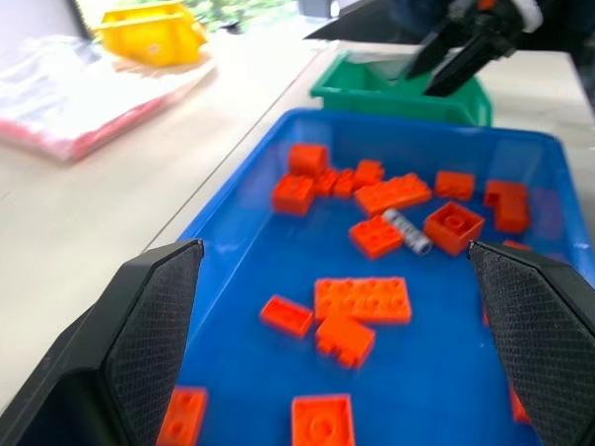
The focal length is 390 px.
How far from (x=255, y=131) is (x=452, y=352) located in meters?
0.350

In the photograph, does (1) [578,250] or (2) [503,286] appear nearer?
(2) [503,286]

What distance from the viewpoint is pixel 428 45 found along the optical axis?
365 millimetres

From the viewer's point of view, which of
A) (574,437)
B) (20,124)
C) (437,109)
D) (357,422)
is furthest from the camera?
(20,124)

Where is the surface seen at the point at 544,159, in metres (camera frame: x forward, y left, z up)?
(0.304, -0.197, 0.050)

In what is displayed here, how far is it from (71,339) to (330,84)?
37.5 centimetres

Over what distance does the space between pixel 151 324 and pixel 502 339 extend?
75mm

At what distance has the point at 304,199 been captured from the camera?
1.086 feet

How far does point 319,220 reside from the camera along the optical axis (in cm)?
33.2

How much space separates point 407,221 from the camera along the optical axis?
12.64 inches

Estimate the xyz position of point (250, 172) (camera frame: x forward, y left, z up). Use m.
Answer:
(0.305, 0.037, 0.039)

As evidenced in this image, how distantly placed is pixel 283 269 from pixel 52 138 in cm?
33.7

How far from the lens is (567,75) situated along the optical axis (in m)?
0.584

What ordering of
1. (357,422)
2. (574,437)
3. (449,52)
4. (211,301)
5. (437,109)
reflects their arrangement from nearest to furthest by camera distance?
(574,437) → (357,422) → (211,301) → (437,109) → (449,52)

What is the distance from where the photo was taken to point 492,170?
1.099 ft

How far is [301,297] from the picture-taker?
270 millimetres

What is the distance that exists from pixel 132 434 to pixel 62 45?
0.680 meters

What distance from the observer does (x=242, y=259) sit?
30.2 cm

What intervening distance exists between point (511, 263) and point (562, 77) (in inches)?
25.63

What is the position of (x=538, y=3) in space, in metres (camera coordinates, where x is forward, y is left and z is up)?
(0.284, -0.180, 0.165)

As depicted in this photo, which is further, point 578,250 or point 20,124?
point 20,124

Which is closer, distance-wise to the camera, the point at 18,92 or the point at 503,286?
the point at 503,286

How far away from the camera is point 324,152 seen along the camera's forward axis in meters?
0.365
